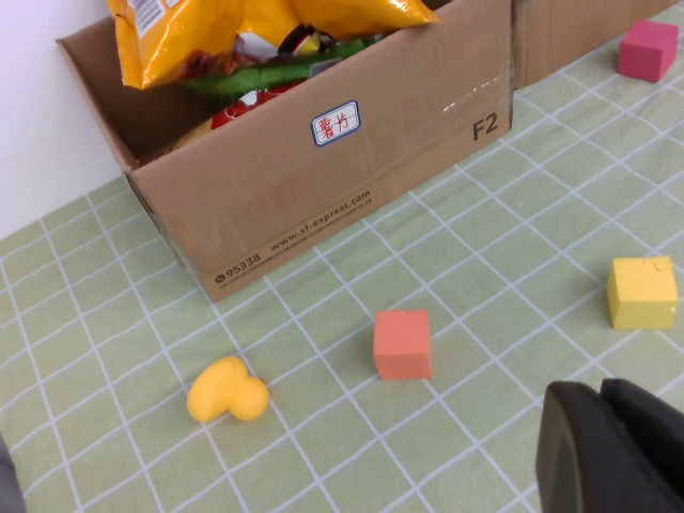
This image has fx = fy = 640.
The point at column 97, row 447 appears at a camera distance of 0.473 meters.
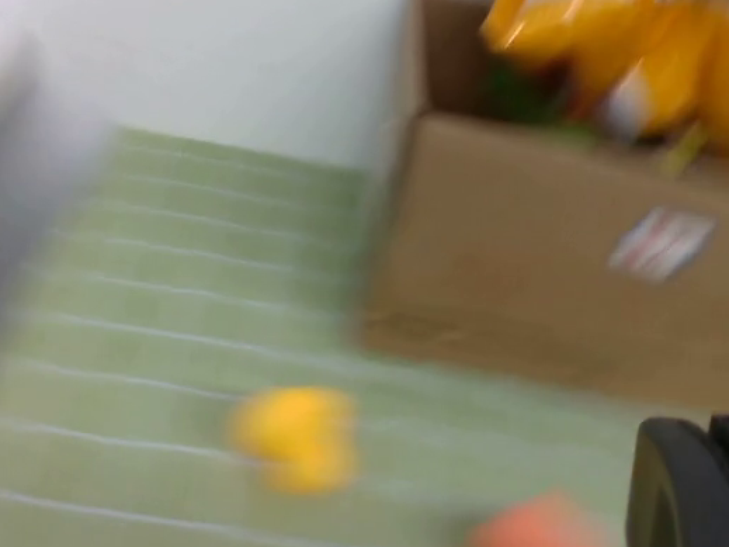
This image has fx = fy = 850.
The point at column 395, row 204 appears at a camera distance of 0.436 meters.
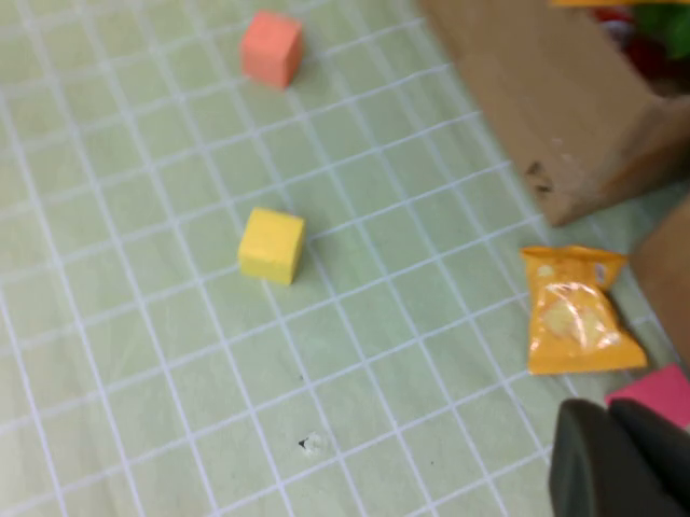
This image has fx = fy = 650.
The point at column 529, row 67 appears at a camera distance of 0.436 meters.
